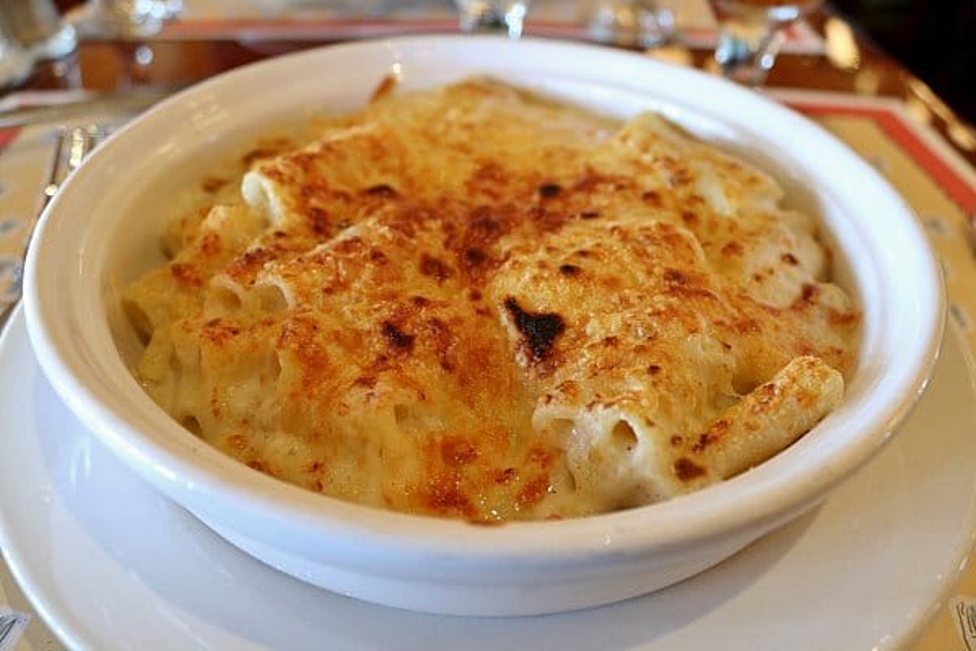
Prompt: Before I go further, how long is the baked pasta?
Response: 15.5 cm

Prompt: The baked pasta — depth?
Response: 29.5 cm

